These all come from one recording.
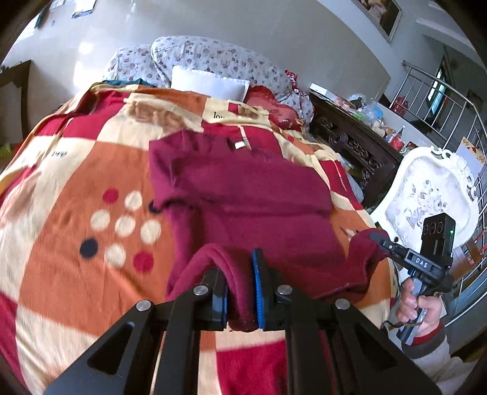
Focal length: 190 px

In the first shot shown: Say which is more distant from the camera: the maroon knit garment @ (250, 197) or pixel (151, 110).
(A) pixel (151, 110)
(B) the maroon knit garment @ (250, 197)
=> A
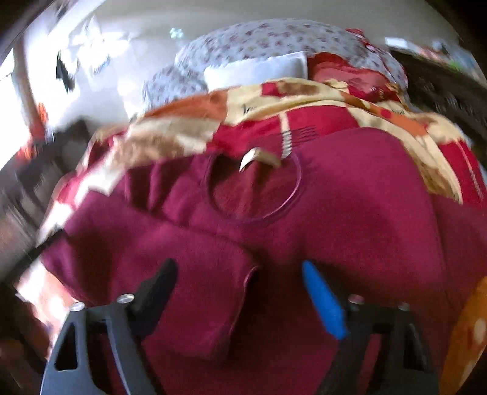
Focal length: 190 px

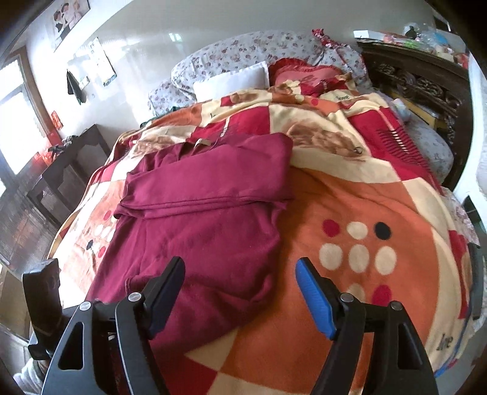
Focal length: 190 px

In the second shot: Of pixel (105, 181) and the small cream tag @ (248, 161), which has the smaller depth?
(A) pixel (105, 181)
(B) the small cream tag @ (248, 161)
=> B
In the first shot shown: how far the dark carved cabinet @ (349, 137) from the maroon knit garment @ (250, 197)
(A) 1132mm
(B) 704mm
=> A
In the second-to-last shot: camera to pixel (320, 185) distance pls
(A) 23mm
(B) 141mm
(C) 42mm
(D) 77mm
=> B
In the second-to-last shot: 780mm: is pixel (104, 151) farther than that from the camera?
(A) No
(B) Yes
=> A
